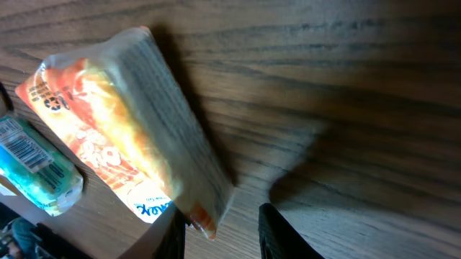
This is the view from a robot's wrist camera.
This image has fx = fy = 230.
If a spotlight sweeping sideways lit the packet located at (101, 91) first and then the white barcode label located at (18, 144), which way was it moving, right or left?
left
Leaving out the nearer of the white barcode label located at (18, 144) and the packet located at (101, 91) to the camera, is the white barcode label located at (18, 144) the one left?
yes
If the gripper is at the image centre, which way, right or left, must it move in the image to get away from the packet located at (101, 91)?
right
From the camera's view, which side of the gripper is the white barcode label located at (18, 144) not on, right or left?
right
